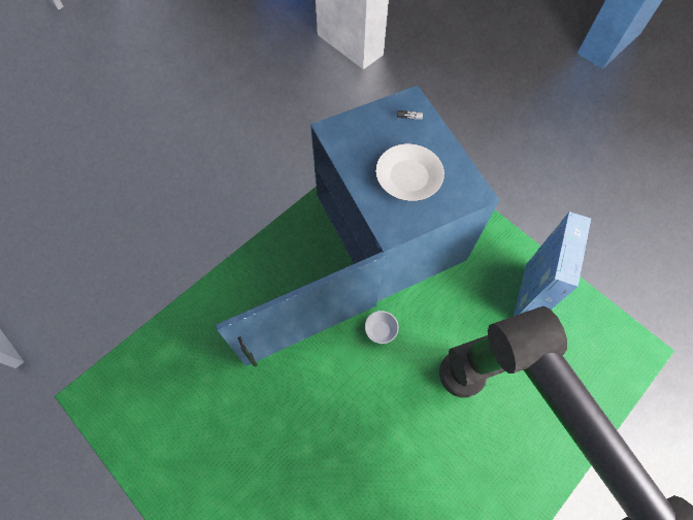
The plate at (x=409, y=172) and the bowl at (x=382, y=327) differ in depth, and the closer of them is the plate.
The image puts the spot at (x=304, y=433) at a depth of 1.26 metres.
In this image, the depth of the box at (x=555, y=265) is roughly 1.14 metres.
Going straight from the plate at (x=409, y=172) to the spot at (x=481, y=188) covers 0.18 metres.
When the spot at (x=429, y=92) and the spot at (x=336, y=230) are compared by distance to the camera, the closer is the spot at (x=336, y=230).
